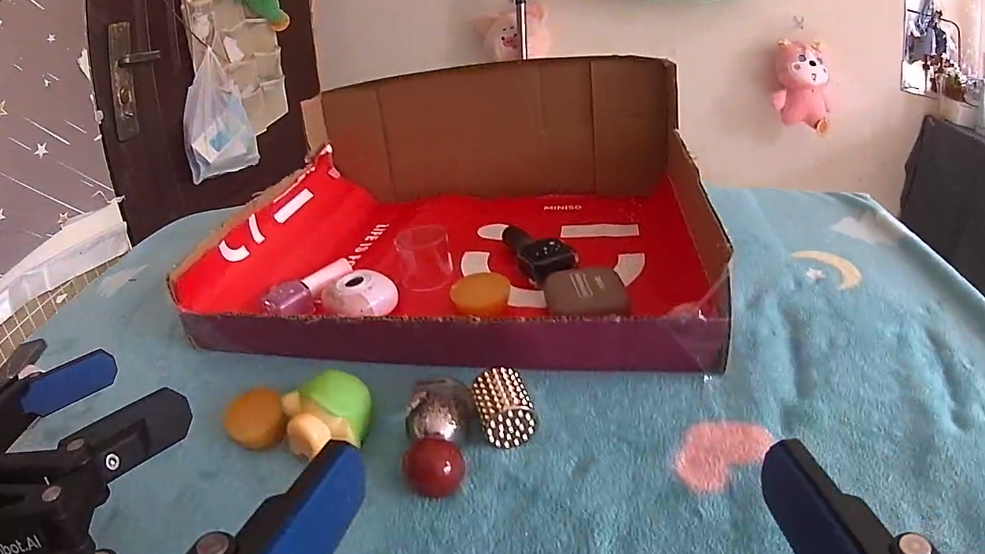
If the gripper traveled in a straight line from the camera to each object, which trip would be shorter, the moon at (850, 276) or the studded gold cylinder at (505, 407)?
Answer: the studded gold cylinder
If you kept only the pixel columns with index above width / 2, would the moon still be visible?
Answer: yes
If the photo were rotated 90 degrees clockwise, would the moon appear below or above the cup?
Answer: below
